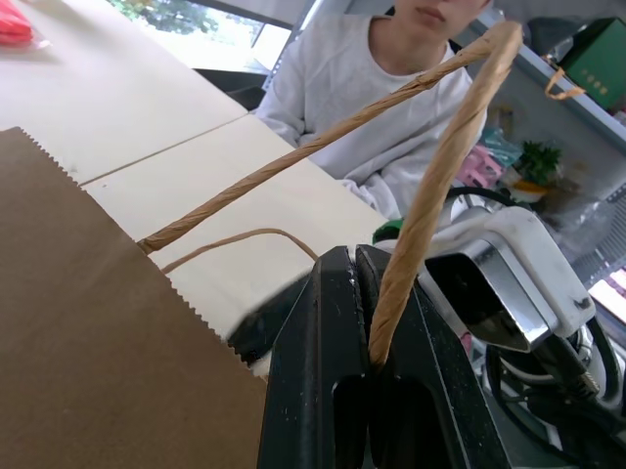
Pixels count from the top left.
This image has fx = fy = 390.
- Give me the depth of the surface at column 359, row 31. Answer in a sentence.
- From the lens, the surface at column 359, row 31 is about 767 millimetres away.
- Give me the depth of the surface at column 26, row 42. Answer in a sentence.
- From the lens, the surface at column 26, row 42 is about 410 millimetres away.
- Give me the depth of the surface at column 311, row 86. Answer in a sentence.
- From the lens, the surface at column 311, row 86 is about 841 millimetres away.
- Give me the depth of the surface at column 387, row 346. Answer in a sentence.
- From the lens, the surface at column 387, row 346 is about 60 millimetres away.
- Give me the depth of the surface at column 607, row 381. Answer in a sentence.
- From the lens, the surface at column 607, row 381 is about 246 millimetres away.
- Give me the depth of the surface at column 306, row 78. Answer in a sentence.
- From the lens, the surface at column 306, row 78 is about 838 millimetres away.
